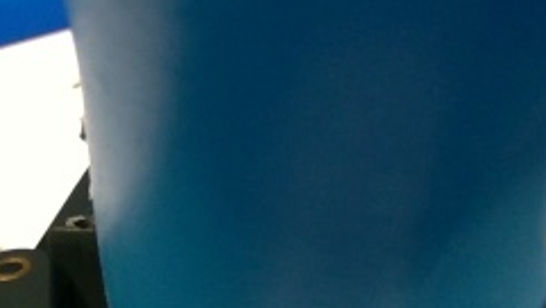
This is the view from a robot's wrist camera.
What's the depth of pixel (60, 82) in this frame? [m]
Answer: From where the picture was taken, pixel (60, 82) is about 0.32 meters away.
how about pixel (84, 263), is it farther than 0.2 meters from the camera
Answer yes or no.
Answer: No.
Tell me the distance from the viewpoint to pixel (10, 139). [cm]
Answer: Seen from the camera, pixel (10, 139) lies at a depth of 27 centimeters.
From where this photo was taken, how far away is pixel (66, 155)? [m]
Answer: The range from the camera to pixel (66, 155) is 0.26 meters.
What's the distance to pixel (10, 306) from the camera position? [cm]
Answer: The range from the camera to pixel (10, 306) is 6 centimeters.
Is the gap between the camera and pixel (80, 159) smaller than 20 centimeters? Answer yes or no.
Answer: No.
